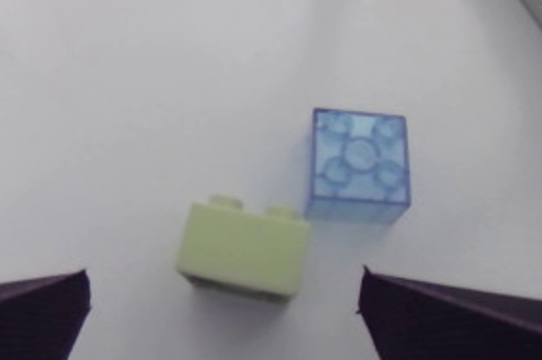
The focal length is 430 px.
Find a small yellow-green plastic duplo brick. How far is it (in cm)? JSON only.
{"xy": [244, 247], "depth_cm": 10.8}
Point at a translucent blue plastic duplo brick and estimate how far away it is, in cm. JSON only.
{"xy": [359, 157], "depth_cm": 12.8}
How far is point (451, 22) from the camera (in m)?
0.172
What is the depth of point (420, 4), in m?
0.177
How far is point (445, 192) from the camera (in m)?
0.141
